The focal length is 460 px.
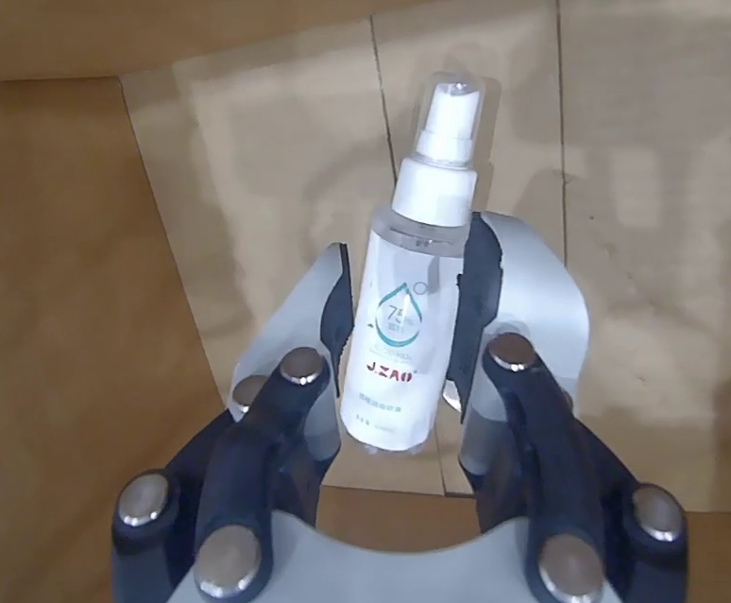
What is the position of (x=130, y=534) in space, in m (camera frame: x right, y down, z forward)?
(-0.034, 0.034, 0.071)

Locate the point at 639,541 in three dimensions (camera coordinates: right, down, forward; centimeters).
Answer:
(4.1, 3.7, 6.7)

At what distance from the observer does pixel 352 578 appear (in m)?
0.065

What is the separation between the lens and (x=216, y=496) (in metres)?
0.072

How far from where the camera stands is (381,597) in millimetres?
63

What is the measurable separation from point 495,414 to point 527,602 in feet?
0.107

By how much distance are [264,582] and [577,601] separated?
41 mm

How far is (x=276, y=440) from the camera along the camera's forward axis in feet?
0.262

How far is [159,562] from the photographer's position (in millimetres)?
69

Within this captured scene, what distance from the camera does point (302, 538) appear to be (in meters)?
0.069

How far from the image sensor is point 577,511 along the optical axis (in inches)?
2.62

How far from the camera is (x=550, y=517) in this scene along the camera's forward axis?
67 mm

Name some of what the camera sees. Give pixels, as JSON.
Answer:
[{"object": "small spray bottle", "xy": [414, 244]}]
